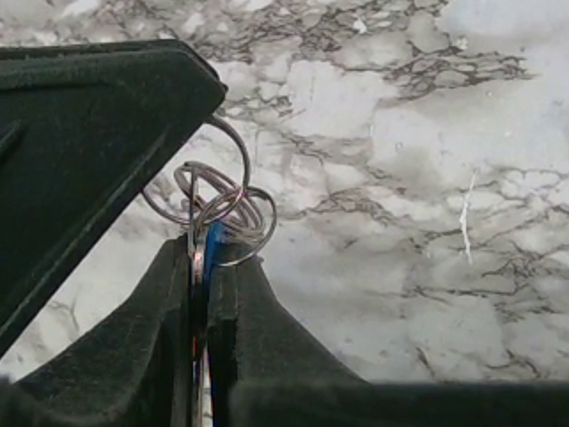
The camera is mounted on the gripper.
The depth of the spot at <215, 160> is 40 cm.
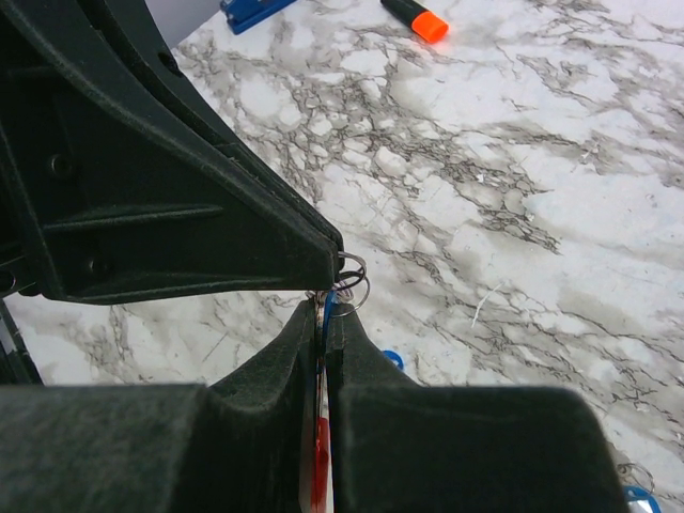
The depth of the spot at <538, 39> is 42 cm.
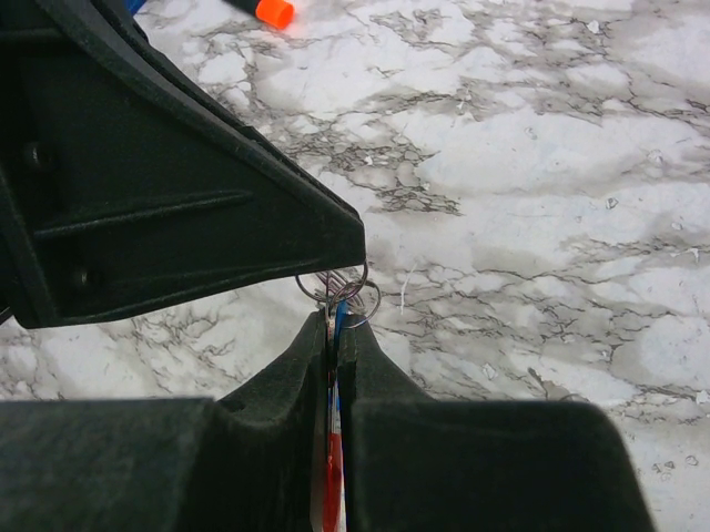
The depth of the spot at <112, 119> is 10 cm.
